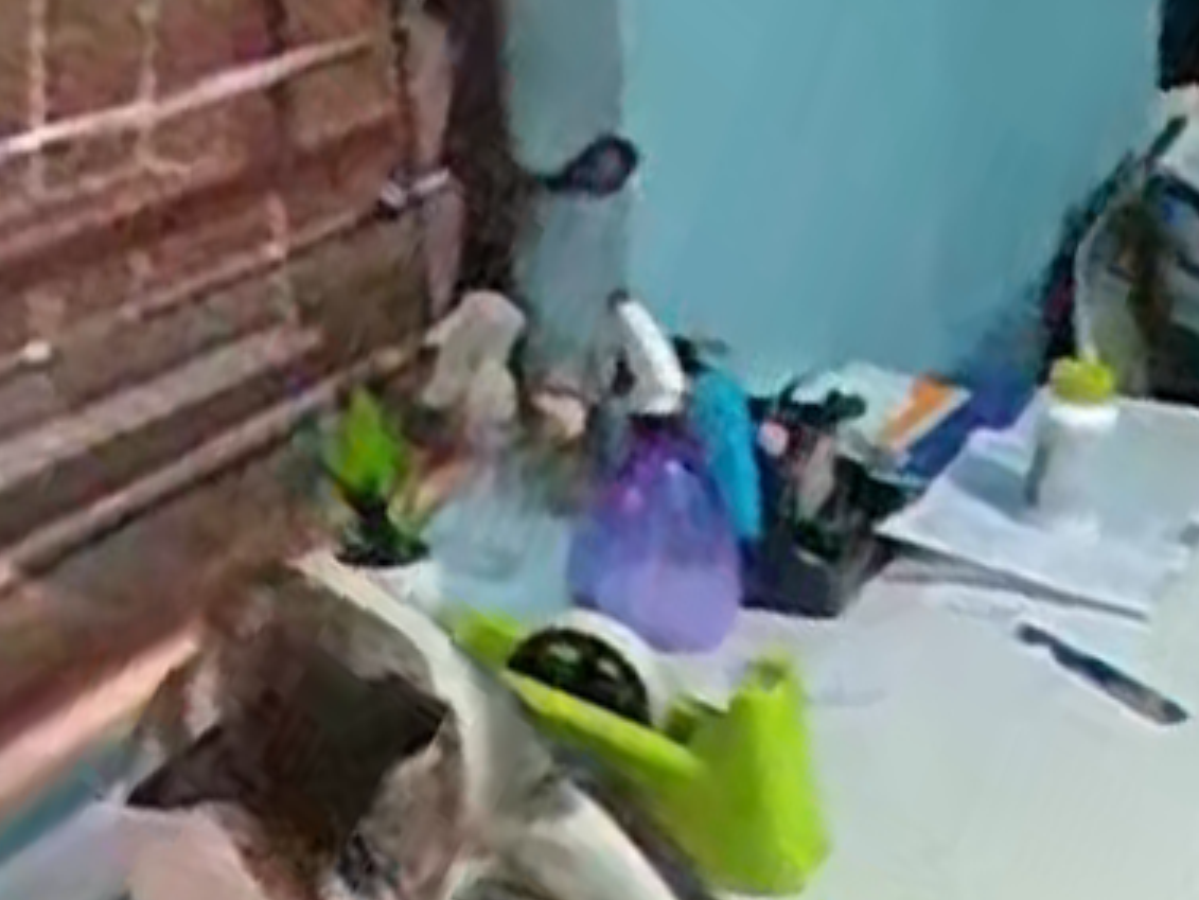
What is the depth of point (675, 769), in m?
1.059
